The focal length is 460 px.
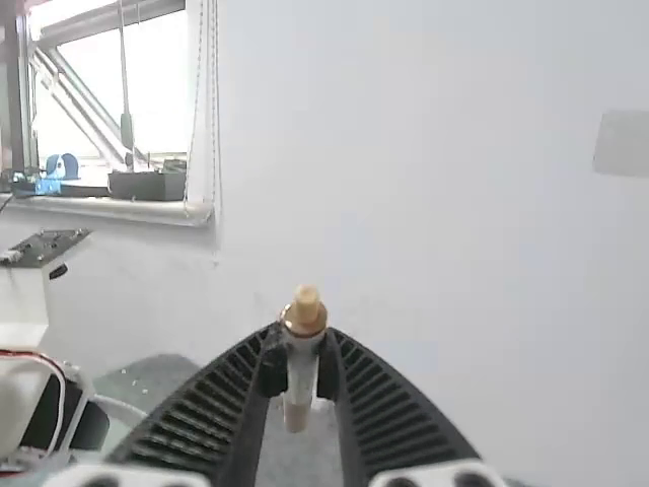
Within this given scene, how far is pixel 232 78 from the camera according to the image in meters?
0.695

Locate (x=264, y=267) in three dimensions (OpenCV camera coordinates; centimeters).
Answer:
(-10.6, 3.5, 69.2)

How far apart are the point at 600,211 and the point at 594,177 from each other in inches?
1.36

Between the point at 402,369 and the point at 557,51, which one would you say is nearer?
the point at 557,51

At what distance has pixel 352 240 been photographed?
1.984ft

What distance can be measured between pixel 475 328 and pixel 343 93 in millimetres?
335

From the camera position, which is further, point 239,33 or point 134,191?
point 134,191

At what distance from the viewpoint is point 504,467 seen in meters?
0.521

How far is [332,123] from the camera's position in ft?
1.990

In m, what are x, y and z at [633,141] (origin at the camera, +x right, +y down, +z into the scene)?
(0.284, -0.097, 0.435)

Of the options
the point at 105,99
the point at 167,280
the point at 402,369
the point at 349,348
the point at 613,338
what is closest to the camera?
the point at 349,348

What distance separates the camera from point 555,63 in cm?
46.2

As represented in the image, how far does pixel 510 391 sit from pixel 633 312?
0.151m

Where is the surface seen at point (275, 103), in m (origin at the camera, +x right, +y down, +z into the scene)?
(-0.085, -0.200, 0.656)

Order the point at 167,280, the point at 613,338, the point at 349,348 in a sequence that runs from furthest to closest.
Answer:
the point at 167,280 > the point at 613,338 > the point at 349,348

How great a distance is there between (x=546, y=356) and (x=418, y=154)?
10.44 inches

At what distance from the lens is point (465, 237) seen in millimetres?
525

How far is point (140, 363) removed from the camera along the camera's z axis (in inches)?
30.78

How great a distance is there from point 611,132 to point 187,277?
64.8 cm

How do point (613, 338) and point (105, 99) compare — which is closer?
point (613, 338)

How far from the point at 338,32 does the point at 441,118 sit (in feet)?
0.603

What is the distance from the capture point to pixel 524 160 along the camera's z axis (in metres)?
0.485

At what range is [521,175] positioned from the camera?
0.488 meters
